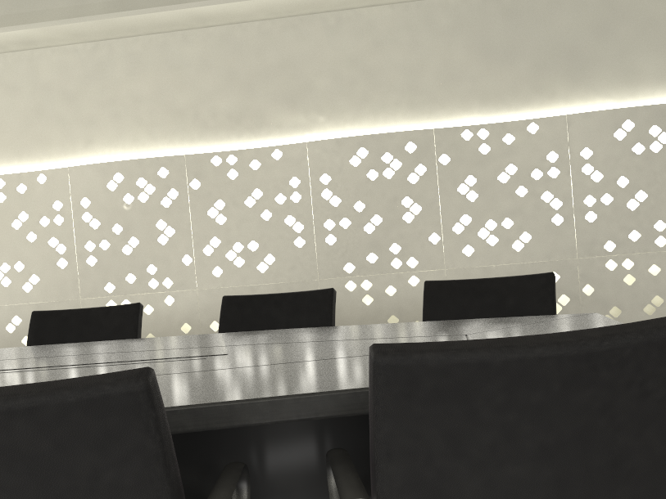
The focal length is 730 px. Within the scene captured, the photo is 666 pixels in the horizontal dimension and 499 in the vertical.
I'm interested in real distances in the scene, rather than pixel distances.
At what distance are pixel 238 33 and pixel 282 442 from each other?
2619 millimetres

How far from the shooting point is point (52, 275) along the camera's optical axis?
3610 mm

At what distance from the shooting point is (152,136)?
3.62 metres

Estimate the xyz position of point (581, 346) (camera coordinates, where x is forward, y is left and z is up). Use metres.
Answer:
(0.80, -0.28, -0.11)

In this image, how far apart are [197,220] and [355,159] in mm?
813

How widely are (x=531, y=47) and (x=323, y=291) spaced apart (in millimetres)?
1709

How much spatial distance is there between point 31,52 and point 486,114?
2271 mm

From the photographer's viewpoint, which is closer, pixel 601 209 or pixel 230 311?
pixel 230 311

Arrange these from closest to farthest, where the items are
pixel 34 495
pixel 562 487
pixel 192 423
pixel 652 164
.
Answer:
pixel 34 495 < pixel 562 487 < pixel 192 423 < pixel 652 164

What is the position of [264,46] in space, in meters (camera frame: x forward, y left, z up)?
(3.54, 0.33, 0.98)

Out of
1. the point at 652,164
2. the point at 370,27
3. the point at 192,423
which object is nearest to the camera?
the point at 192,423

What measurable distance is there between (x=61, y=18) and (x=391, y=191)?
73.5 inches

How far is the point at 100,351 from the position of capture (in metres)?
1.98

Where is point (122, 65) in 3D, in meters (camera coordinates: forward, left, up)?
(3.64, 1.04, 0.91)

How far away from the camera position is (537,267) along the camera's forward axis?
3.27 m

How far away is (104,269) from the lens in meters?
3.59

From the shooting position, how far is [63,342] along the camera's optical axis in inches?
102

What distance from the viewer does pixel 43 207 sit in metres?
3.63

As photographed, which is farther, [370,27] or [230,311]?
[370,27]

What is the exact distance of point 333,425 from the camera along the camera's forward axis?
1394mm

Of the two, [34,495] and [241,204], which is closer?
[34,495]

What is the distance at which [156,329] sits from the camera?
356 centimetres

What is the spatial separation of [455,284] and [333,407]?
1296 millimetres
